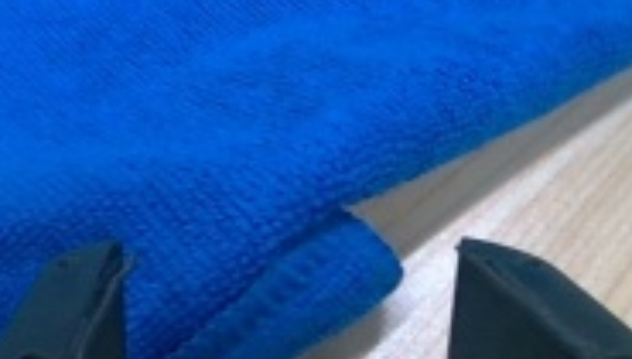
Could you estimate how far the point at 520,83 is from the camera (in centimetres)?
15.6

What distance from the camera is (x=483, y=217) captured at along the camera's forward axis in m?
0.155

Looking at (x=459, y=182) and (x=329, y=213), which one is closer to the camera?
(x=329, y=213)

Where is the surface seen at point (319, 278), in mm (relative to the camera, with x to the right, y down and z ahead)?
(0, 16, 122)

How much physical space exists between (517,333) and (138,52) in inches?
4.56

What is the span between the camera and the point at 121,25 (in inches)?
6.87

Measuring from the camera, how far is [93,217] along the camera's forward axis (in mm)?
109

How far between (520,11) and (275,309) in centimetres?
10.1

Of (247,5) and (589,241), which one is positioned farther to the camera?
(247,5)

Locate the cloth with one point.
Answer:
(172, 52)

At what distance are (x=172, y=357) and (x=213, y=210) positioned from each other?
0.089ft

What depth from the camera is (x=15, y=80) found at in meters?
0.162

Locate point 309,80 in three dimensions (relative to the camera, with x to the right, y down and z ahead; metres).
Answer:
(-0.002, -0.020, 0.160)

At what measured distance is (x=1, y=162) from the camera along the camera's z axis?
0.146 m

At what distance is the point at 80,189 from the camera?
0.383 ft

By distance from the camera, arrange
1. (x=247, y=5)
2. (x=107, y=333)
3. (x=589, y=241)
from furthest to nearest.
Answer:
(x=247, y=5), (x=589, y=241), (x=107, y=333)

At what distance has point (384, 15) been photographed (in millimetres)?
181
